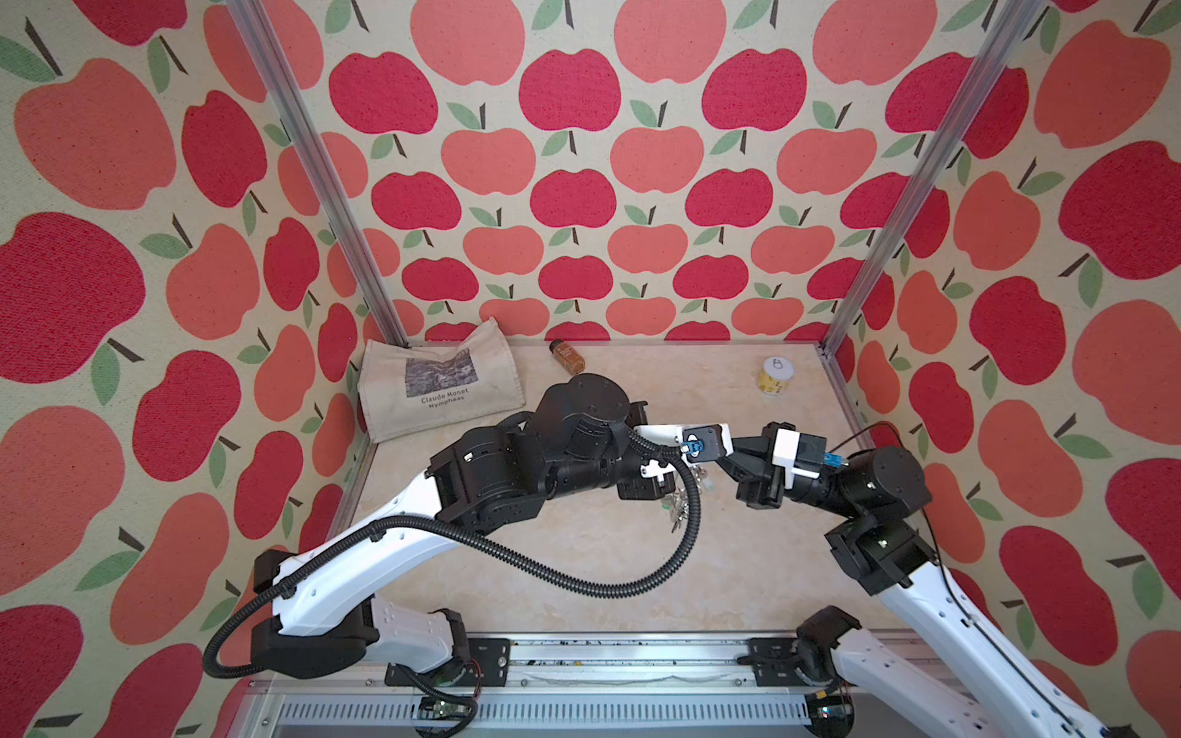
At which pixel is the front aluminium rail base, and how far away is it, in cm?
(704, 683), 73.4 cm
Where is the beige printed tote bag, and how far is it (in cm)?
(403, 392), 103.6 cm
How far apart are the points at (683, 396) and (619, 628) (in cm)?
55.6
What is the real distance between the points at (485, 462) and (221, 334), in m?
0.565
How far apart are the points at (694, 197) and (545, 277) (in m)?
0.393
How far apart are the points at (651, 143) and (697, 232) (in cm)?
22.8
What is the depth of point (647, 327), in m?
1.254
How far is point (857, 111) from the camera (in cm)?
84.8
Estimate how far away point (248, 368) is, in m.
0.726
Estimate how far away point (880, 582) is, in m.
0.492
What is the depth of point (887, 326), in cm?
103.0
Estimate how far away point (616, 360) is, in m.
1.210
